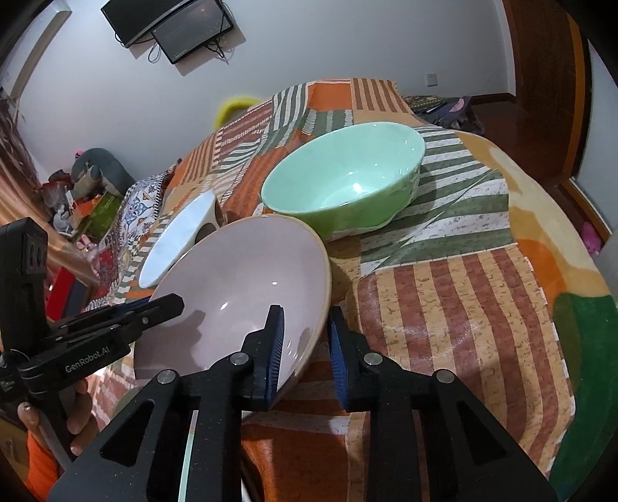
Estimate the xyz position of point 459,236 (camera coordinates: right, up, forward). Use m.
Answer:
(0.105, 0.013, 0.136)

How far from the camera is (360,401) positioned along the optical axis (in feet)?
0.210

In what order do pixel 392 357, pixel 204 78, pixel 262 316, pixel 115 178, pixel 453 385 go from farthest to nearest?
pixel 115 178
pixel 204 78
pixel 262 316
pixel 392 357
pixel 453 385

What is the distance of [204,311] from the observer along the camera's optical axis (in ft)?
0.631

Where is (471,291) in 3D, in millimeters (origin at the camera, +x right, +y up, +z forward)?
(101, -21, 117)

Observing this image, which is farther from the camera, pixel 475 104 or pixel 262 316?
pixel 475 104

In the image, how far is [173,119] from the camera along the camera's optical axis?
1.151 m

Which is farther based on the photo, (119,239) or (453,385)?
(119,239)

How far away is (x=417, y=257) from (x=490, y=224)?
65 mm

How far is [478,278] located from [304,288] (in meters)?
0.114

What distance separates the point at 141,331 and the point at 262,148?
0.411 metres

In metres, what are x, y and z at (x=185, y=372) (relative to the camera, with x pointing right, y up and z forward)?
(-0.089, -0.089, 0.152)

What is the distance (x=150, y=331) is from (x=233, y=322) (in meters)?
0.072

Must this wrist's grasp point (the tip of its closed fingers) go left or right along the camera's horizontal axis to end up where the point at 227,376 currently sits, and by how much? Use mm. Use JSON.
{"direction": "left", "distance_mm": 26}

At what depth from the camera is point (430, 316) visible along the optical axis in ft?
0.392

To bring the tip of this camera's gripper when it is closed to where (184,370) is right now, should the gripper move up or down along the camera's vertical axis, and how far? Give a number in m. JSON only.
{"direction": "down", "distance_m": 0.051}

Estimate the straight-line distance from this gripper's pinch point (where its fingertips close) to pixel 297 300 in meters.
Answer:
0.029

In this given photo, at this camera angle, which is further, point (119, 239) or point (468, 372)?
point (119, 239)

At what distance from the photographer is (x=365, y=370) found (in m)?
0.074

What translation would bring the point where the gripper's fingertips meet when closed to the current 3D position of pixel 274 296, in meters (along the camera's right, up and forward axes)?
(-0.022, 0.007, 0.047)

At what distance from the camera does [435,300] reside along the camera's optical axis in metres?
0.124

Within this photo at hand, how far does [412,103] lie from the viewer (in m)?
1.052

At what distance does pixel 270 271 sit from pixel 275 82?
4.535ft

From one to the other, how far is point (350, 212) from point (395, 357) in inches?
3.71

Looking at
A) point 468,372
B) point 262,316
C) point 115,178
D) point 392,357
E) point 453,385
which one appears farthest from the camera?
point 115,178

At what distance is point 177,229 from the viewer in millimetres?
309

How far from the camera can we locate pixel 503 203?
0.126 m
